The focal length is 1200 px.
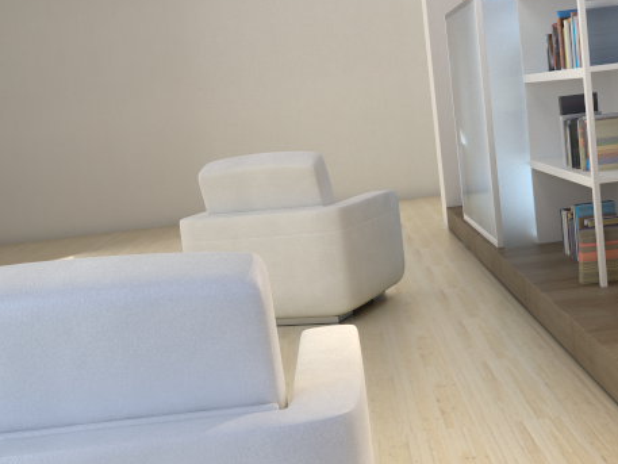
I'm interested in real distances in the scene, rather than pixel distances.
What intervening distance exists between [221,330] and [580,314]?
9.31 feet

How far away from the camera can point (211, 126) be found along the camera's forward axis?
12266 mm

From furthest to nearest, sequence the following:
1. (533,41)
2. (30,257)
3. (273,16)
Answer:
(273,16) → (30,257) → (533,41)

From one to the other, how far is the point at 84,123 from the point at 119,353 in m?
10.5

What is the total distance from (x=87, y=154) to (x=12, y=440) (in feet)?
34.4

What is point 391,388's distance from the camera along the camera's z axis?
4431 mm

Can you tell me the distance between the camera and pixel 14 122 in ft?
40.3

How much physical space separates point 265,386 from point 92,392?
296 millimetres

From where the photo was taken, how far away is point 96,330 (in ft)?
6.57

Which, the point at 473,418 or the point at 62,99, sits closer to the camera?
the point at 473,418

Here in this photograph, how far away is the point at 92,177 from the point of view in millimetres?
12346

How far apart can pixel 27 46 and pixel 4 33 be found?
0.26 m

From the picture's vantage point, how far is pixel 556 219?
6.64 metres

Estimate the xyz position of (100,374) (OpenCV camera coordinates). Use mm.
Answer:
(-354, 242, 2033)

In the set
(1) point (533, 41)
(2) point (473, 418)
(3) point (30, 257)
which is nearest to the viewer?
(2) point (473, 418)

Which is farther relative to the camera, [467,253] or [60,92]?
[60,92]

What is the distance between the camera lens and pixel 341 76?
1219 cm

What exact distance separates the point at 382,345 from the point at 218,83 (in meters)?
7.38

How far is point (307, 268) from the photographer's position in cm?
576

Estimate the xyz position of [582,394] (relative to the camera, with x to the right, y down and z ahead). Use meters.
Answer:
(0.93, 0.55, 4.04)

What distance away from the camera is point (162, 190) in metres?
12.3

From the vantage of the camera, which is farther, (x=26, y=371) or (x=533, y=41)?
(x=533, y=41)

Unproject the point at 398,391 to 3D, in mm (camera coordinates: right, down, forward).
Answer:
(328, 586, 4379)
